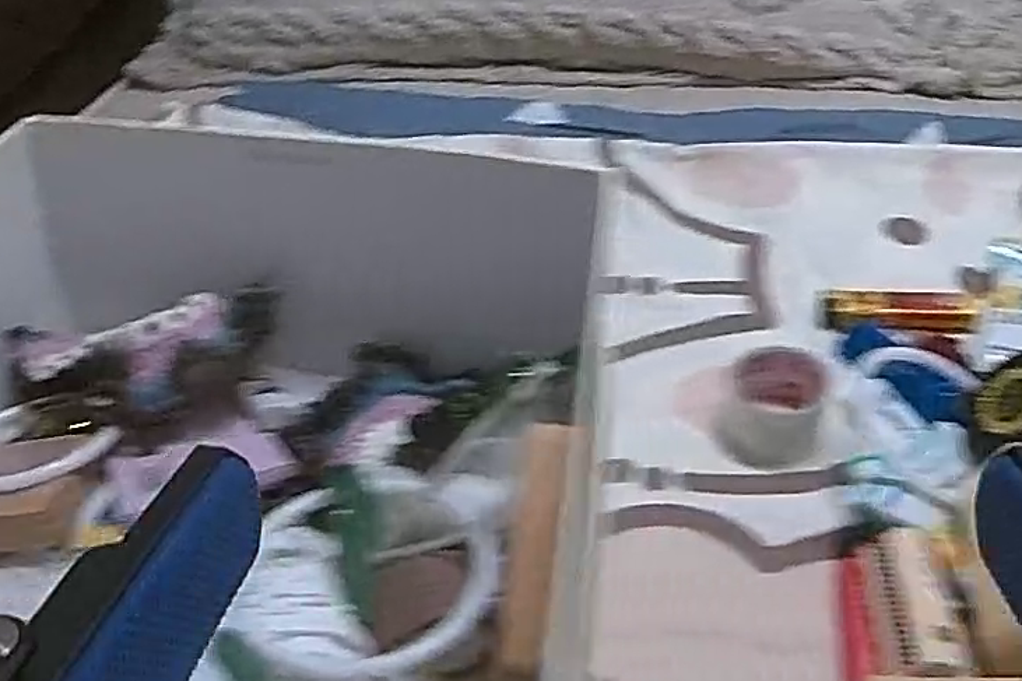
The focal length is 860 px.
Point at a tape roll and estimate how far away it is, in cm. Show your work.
Location: (778, 388)
Edges: (728, 396), (821, 417)
Apparent size = sqrt((821 - 728)**2 + (417 - 396)**2) = 95 px
Real size ~ 3.8 cm
Depth = focal length * real size / apparent size = 860 * 3.8 / 95 = 34.4 cm
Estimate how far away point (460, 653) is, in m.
0.213
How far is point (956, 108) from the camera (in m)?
0.646
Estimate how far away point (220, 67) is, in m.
0.658
